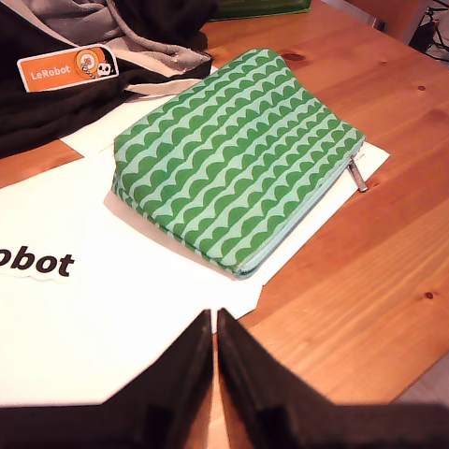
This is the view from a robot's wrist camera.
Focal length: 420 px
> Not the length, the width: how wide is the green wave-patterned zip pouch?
The true width of the green wave-patterned zip pouch is 14.3 centimeters.
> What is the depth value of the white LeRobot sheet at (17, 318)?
In camera coordinates, the white LeRobot sheet has a depth of 28.5 centimeters.
